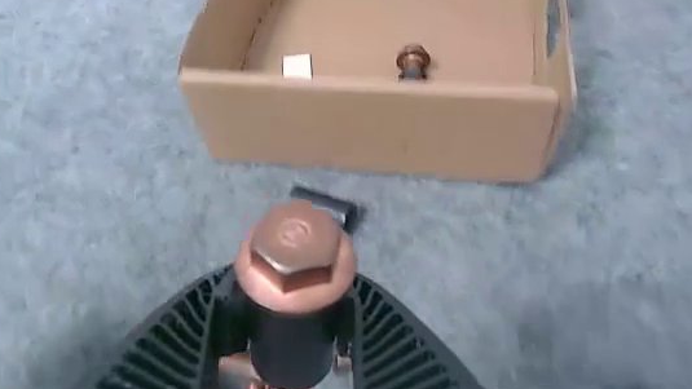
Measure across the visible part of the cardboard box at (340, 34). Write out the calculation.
Physical span ≈ 19.3 cm
Edge pixels: (188, 39), (568, 29)
Apparent span = √((568 - 188)² + (39 - 29)²) = 380 px
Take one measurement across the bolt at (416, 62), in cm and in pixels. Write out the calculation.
Physical span ≈ 2.0 cm
Edge pixels: (396, 62), (430, 62)
Apparent span = 430 - 396 = 34 px
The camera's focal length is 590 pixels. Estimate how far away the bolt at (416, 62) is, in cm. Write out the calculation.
Depth = focal length · physical span / apparent span = 590 · 2.0 / 34 = 34.7 cm
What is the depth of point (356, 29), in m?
0.398
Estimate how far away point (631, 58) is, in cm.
35.5
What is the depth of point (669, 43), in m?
0.359
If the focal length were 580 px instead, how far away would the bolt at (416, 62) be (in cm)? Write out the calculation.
Depth = focal length · physical span / apparent span = 580 · 2.0 / 34 = 34.1 cm
